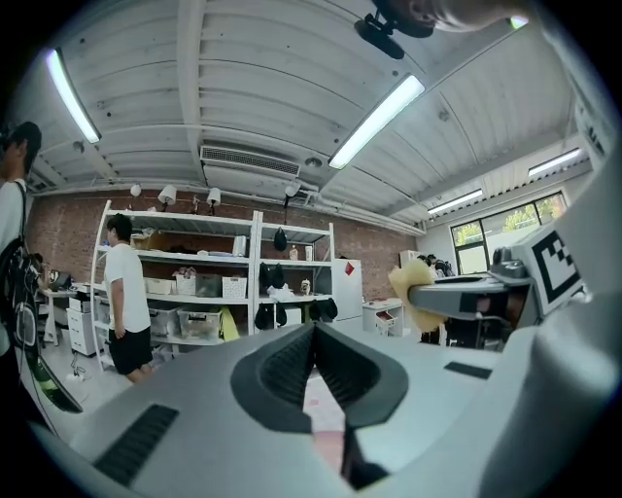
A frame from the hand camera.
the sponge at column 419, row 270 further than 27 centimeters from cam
no

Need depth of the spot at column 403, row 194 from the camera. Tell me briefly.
243 centimeters.

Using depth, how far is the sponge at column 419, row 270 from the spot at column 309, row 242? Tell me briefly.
Around 227 centimeters, point to point.

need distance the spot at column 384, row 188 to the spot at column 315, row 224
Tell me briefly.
About 147 centimeters apart.

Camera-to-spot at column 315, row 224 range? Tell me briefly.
I'd estimate 265 centimeters.

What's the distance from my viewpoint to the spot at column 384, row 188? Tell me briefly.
It's roughly 245 centimeters from the lens.

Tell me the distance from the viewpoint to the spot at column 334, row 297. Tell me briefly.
Maybe 177 centimeters.

